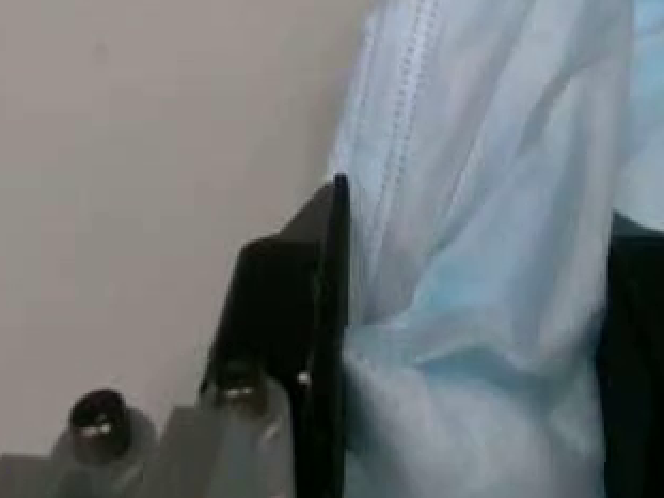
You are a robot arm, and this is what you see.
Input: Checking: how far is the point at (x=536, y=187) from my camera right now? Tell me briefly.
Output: The point at (x=536, y=187) appears at a camera distance of 12.3 centimeters.
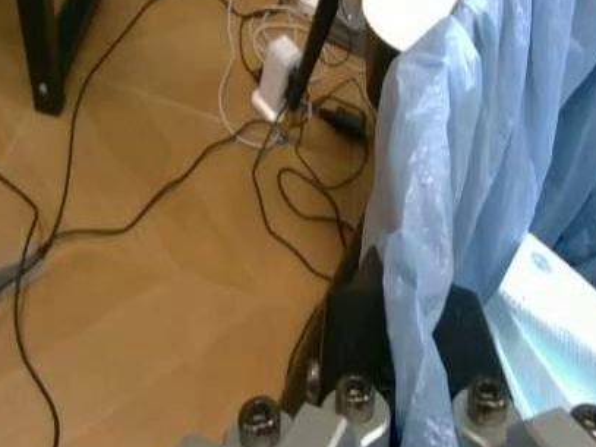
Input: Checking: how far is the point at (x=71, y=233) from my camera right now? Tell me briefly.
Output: The point at (x=71, y=233) appears at a camera distance of 100.0 centimeters.
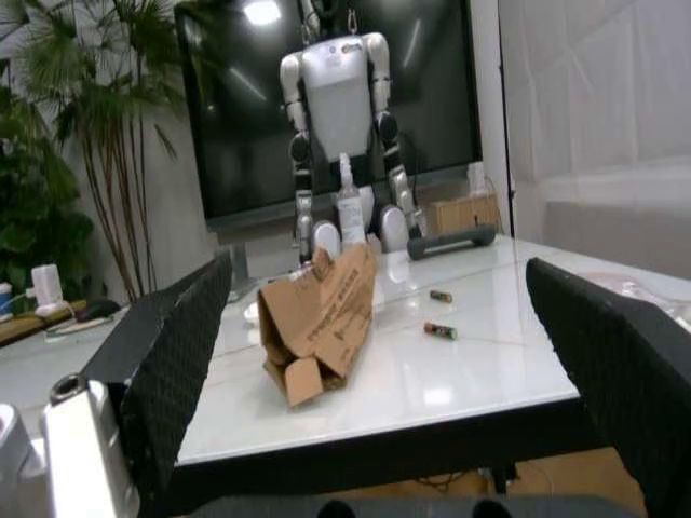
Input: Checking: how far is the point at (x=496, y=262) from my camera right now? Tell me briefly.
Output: The point at (x=496, y=262) appears at a camera distance of 64.6 centimeters.
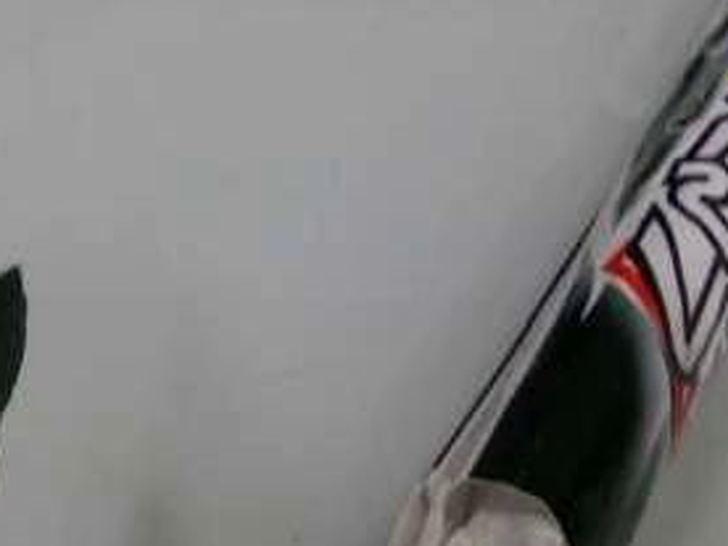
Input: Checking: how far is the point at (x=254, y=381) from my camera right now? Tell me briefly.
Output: The point at (x=254, y=381) appears at a camera distance of 15.3 centimeters.
